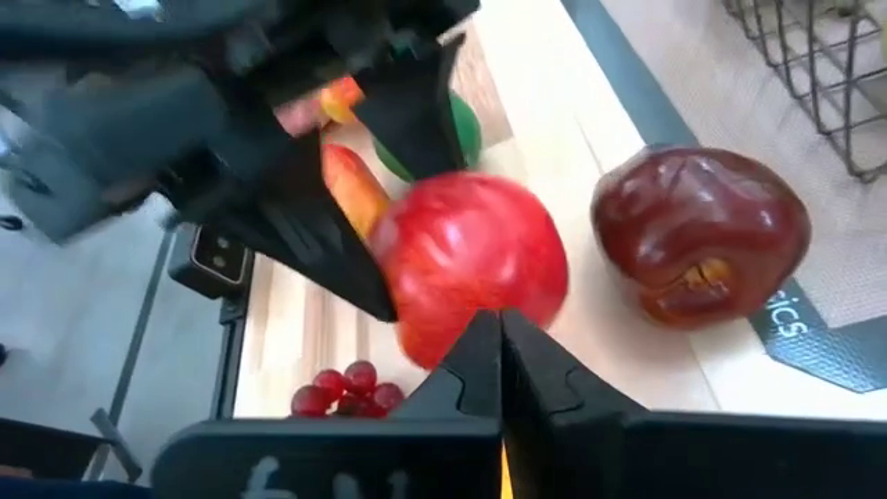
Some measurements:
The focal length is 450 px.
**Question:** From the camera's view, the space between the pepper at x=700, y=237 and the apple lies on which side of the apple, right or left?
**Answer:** right

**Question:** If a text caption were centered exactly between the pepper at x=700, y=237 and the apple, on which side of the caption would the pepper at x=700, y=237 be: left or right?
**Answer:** right

